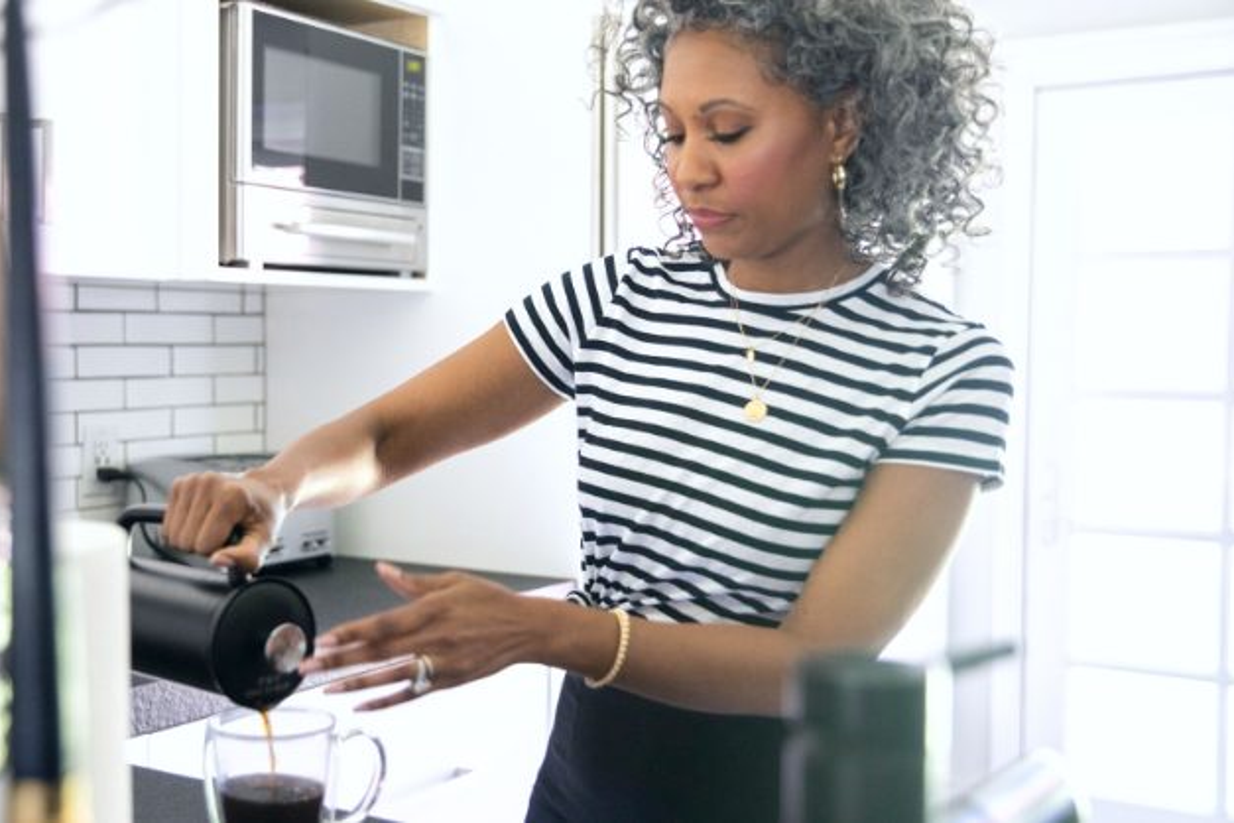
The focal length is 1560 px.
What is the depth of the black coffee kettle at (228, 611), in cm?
98.5
